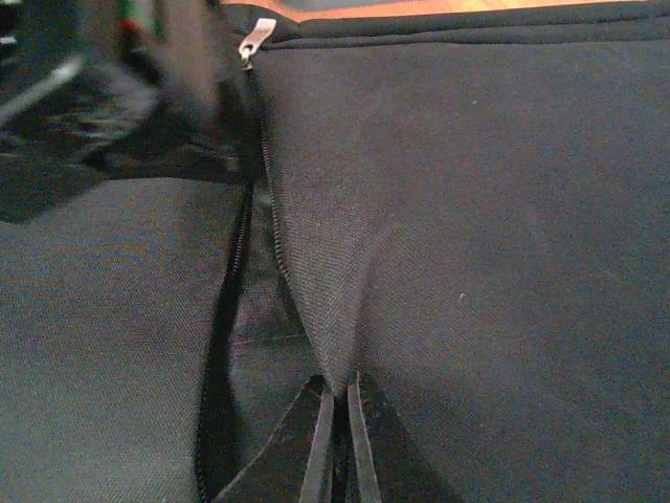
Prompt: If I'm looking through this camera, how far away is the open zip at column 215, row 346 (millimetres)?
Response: 128 mm

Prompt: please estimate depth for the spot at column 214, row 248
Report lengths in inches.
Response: 5.5 in

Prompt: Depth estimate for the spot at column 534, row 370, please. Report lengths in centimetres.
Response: 13.3 cm

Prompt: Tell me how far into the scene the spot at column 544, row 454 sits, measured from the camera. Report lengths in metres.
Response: 0.126 m

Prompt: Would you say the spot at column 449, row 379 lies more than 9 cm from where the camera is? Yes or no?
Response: Yes

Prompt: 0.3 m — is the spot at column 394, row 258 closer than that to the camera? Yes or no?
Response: Yes

